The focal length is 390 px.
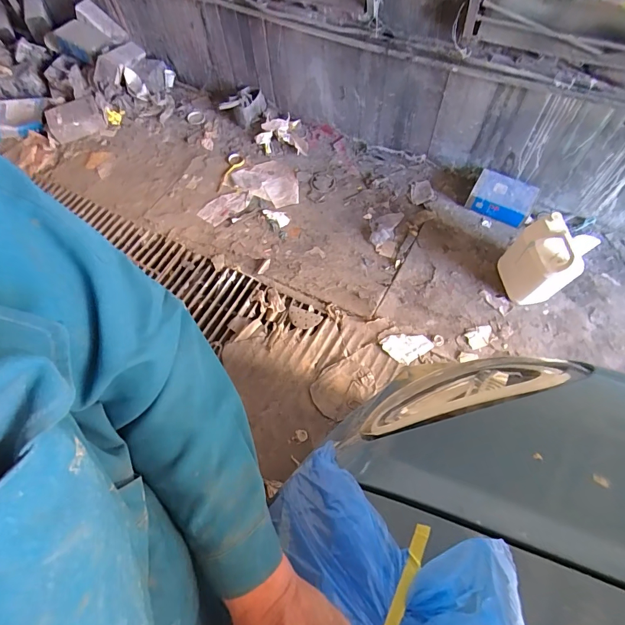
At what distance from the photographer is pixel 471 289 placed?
1612mm

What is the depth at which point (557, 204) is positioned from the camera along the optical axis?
1687 mm

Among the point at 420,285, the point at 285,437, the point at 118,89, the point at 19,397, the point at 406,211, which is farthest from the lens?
the point at 118,89

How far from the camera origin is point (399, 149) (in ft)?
6.32

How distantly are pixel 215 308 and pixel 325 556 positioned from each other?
1.33m

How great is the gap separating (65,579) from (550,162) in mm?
1944

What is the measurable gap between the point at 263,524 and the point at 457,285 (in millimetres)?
1445

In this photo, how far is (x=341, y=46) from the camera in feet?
5.35

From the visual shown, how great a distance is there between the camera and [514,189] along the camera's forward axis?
168.2 centimetres

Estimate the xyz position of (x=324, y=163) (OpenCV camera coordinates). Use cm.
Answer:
(6.2, -75.5, 195.9)

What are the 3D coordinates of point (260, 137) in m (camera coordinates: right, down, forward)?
(-0.276, -0.921, 2.034)

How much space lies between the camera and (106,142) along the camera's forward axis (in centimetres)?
218.0

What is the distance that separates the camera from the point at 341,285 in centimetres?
164.1

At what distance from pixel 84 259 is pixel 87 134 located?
240.7cm

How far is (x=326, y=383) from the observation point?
1441mm

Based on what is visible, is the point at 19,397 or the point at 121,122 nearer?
the point at 19,397

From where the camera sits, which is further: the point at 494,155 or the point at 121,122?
the point at 121,122

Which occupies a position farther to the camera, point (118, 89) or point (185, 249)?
point (118, 89)

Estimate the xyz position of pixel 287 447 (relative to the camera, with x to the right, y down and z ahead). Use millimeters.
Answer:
(-87, 470, 1341)

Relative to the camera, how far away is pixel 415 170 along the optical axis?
1.91 m

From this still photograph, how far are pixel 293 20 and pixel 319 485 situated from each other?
6.121 feet

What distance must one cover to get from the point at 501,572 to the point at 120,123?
2.64 meters

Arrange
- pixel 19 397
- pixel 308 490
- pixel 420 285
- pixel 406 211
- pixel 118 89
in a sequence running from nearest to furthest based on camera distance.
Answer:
pixel 19 397
pixel 308 490
pixel 420 285
pixel 406 211
pixel 118 89
